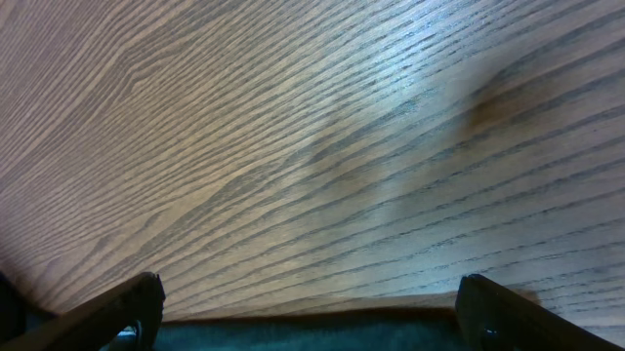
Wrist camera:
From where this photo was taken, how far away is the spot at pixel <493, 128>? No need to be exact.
13 cm
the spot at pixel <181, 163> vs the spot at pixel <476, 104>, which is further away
the spot at pixel <181, 163>
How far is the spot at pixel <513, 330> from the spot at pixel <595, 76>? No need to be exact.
10 cm
